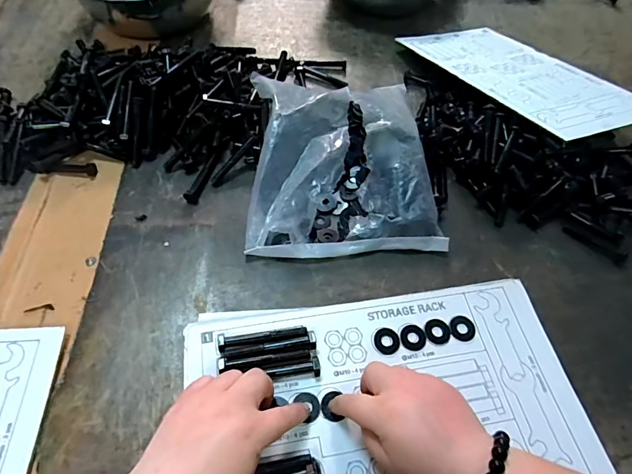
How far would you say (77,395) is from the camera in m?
0.37

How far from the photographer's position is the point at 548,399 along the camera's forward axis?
1.194 ft

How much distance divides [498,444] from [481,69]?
1.658ft

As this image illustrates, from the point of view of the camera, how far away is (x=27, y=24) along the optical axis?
67.5 centimetres

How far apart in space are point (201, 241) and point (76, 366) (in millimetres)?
166

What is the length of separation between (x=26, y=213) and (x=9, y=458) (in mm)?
262

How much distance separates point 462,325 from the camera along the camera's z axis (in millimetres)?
396

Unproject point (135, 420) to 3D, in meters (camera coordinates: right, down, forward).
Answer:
(-0.156, 0.159, 0.359)

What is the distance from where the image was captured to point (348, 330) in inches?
15.35

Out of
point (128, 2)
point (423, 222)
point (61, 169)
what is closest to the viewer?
point (423, 222)

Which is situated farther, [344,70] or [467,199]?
[344,70]

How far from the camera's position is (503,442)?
10.80 inches

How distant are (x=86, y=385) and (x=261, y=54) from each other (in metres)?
0.54

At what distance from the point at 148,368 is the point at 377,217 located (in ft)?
0.91

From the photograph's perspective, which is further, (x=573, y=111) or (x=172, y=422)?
(x=573, y=111)

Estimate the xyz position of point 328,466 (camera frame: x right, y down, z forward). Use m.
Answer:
(0.010, 0.181, 0.327)

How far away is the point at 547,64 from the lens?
61.1cm

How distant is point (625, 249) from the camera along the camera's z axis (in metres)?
0.47

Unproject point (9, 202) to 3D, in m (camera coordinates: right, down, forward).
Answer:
(-0.356, -0.041, 0.482)

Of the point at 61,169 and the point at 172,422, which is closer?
the point at 172,422

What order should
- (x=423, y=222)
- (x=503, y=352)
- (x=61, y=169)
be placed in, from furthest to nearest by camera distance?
1. (x=61, y=169)
2. (x=423, y=222)
3. (x=503, y=352)

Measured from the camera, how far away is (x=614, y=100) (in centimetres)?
53.7

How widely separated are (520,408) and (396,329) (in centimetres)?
12.2
